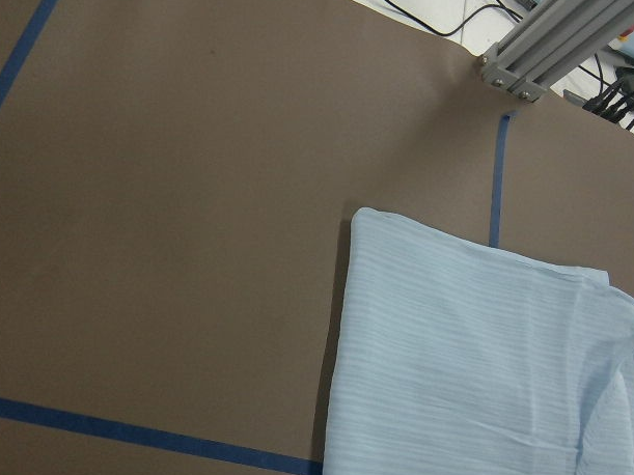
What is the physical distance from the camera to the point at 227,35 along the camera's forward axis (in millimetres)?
399

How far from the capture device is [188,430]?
0.977ft

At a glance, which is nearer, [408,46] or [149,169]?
[149,169]

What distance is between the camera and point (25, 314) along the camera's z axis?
28.8 cm

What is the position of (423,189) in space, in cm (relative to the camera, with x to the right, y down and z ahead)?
(9.2, -4.2, 41.8)

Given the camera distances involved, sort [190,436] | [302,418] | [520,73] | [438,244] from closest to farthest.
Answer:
[190,436] → [302,418] → [438,244] → [520,73]

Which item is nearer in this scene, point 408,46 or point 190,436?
point 190,436

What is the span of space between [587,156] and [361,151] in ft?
0.867

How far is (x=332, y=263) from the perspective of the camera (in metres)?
0.367

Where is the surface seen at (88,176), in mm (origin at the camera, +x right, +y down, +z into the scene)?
(-154, -41, 326)

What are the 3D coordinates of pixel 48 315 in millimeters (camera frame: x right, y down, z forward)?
(-163, 47, 291)

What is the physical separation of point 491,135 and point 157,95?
30.6 cm

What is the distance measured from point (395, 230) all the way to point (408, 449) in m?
0.165

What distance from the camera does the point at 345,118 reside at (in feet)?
1.356

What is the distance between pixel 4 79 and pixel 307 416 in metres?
0.307

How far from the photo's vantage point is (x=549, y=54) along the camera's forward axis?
43.7cm

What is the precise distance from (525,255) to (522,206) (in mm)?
48

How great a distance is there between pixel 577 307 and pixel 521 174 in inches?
5.22

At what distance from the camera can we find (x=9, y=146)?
1.031ft

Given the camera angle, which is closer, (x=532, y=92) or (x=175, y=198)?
(x=175, y=198)

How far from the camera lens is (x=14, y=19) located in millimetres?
341

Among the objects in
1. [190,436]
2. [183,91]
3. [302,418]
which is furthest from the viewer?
[183,91]

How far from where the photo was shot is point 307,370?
335 millimetres
